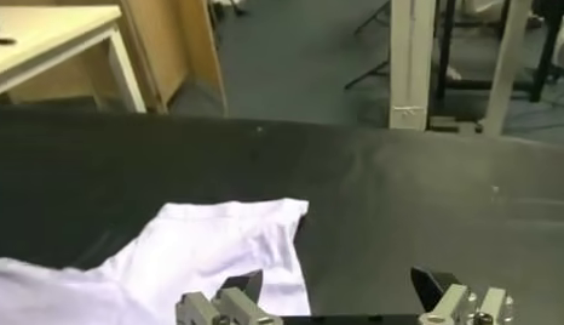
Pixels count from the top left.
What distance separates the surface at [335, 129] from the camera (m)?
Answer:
0.51
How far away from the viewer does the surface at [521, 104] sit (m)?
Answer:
2.00
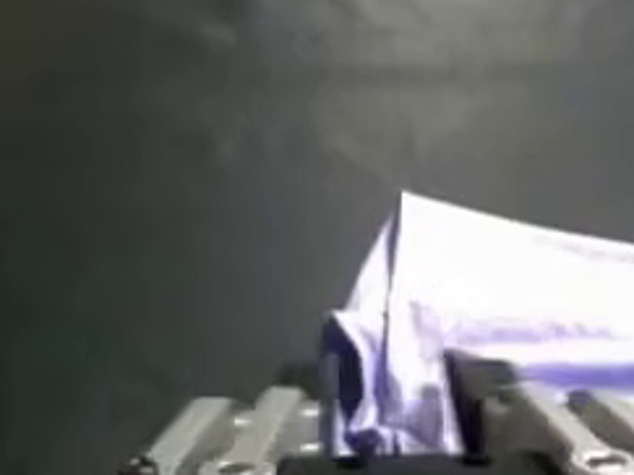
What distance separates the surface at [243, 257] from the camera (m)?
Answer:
0.29
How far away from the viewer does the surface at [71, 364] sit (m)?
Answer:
0.26
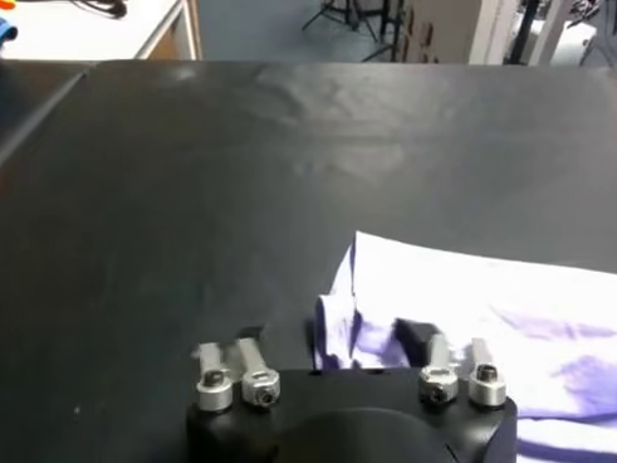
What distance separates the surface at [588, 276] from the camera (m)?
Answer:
0.26
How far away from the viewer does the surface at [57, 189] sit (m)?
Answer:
0.34
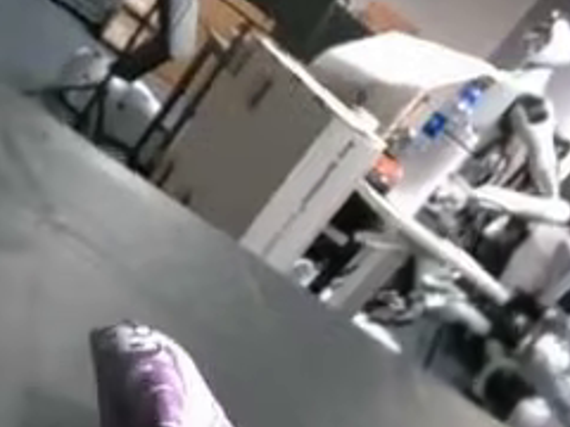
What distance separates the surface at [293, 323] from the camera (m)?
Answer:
0.54
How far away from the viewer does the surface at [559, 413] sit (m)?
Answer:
1.86
